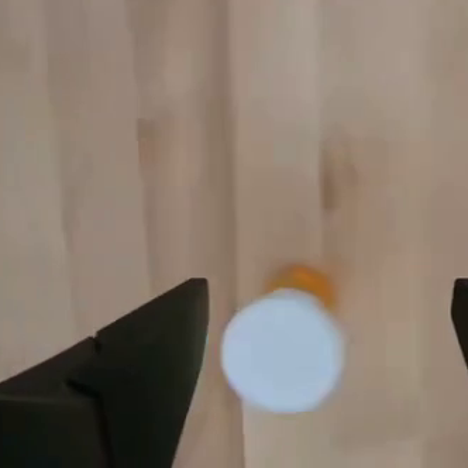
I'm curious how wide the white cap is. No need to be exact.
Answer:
Roughly 4 cm
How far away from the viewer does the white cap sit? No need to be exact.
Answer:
Roughly 16 cm
